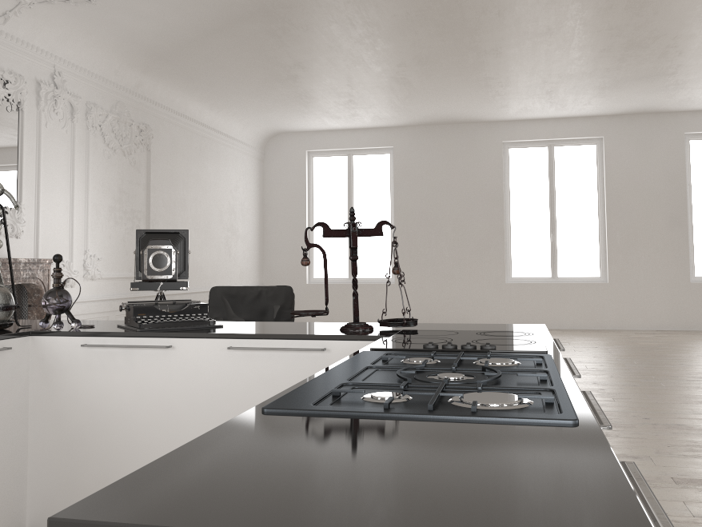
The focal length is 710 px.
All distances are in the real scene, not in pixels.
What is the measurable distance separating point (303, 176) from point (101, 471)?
1135 cm

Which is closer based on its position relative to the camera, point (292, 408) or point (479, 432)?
point (479, 432)

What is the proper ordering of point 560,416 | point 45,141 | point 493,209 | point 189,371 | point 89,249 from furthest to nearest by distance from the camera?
point 493,209, point 89,249, point 45,141, point 189,371, point 560,416

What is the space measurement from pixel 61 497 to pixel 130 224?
6.72 m

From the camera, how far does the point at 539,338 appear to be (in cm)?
233

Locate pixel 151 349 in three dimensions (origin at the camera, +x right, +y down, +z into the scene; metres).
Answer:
(-0.77, 0.33, 2.75)

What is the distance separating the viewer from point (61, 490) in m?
2.84

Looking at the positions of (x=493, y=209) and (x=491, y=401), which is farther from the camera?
(x=493, y=209)

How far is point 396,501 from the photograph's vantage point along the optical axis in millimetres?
752

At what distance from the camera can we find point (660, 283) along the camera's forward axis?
1239cm

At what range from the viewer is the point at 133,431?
2.77 metres

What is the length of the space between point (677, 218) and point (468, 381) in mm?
12180

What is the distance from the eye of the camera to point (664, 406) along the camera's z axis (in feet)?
18.8

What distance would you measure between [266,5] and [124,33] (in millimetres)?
1893

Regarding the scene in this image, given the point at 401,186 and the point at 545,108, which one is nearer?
the point at 545,108

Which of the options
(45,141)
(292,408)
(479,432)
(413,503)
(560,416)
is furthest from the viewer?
(45,141)

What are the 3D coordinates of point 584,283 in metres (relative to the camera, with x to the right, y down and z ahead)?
(4.18, 0.35, 12.68)

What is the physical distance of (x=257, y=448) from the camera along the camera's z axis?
975mm

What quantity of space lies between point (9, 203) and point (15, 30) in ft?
5.68

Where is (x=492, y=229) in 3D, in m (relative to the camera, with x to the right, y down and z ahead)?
(2.62, -0.62, 13.04)

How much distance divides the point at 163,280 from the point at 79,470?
3.82 m

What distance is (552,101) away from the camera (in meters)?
11.4

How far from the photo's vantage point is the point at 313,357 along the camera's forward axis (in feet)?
8.56
